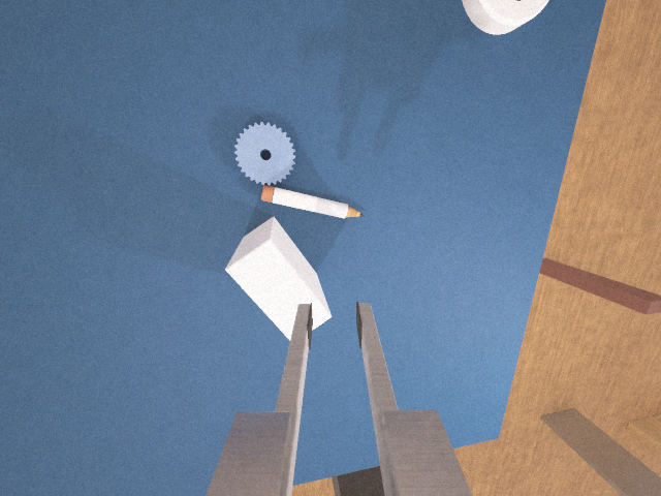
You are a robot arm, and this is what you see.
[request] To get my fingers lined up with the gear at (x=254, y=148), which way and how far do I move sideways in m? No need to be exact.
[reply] Left 0.07 m
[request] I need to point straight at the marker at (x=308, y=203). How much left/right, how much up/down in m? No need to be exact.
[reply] Left 0.02 m / up 0.04 m
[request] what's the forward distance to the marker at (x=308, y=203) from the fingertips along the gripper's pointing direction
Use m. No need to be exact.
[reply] Approx. 0.12 m
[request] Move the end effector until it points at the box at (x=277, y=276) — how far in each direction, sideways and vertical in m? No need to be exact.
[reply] Left 0.04 m / up 0.00 m
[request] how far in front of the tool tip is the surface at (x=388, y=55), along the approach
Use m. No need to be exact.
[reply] Approx. 0.16 m
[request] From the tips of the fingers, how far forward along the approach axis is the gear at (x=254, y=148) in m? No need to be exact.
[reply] Approx. 0.12 m
